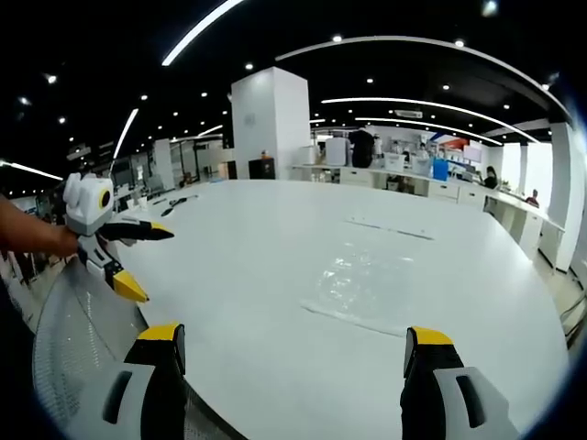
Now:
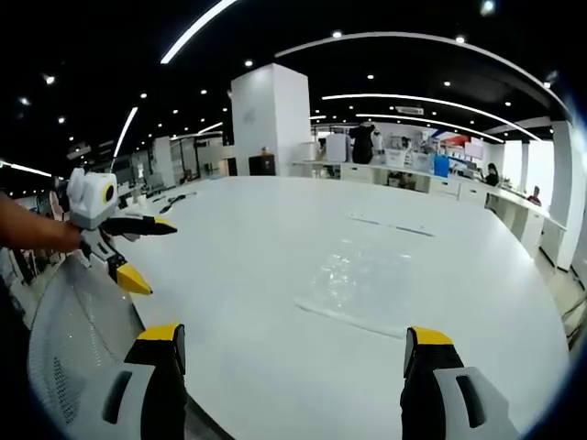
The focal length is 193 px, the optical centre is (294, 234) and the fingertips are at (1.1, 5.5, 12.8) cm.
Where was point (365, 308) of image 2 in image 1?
[369, 310]
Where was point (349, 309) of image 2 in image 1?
[356, 310]
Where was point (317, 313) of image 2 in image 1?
[324, 315]
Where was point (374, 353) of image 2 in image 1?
[379, 353]
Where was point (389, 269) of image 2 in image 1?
[391, 272]
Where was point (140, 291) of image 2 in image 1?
[137, 299]
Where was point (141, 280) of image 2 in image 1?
[138, 287]
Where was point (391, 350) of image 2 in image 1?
[393, 351]
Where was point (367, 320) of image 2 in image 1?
[374, 321]
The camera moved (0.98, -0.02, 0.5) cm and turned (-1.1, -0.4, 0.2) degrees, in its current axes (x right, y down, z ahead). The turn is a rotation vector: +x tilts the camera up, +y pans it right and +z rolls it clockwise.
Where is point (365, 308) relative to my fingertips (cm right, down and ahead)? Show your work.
Match in image 1: (369, 310)
Lens distortion: too large to triangulate
Depth by eye ≈ 25.8 cm
Right of the camera ≈ 10.6 cm
Down from the camera ≈ 11.0 cm
From the fingertips = (right, down, depth) − fingertips = (10.6, 11.0, 25.8) − (1.1, 5.5, 12.8) = (9.5, 5.5, 13.0) cm
Is that point where the fingertips would close? no
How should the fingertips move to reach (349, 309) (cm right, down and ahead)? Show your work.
Match in image 1: (356, 310)
Lens distortion: small
Without the rotation = (356, 310) rotated by (1.1, 0.4, -0.2) degrees = (357, 306)
Disparity in x = 357 − 349 = 8 px, too small to triangulate
Depth by eye ≈ 25.9 cm
Right of the camera ≈ 8.1 cm
Down from the camera ≈ 10.9 cm
From the fingertips = (right, down, depth) − fingertips = (8.1, 10.9, 25.9) − (1.1, 5.5, 12.8) = (7.0, 5.4, 13.1) cm
Is that point where the fingertips would close? no
